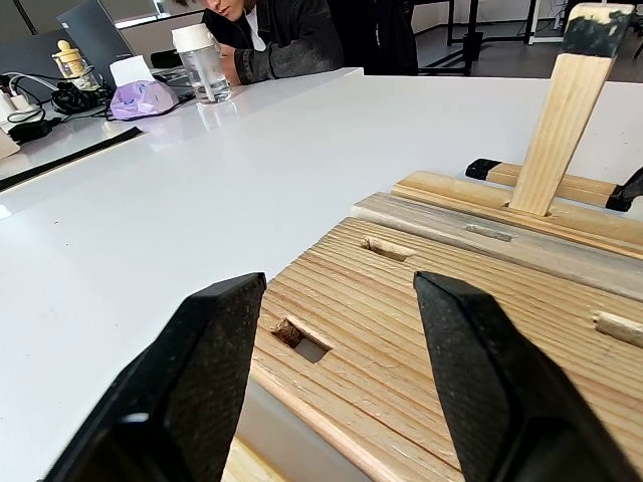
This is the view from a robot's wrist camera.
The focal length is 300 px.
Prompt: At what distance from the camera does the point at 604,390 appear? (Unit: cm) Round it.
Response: 13 cm

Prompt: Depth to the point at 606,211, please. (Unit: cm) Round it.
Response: 25 cm

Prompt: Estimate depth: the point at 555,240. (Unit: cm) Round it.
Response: 21 cm

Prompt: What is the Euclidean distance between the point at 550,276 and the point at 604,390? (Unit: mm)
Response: 72 mm

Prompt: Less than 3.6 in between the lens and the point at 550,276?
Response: no

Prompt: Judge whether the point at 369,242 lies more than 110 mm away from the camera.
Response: yes

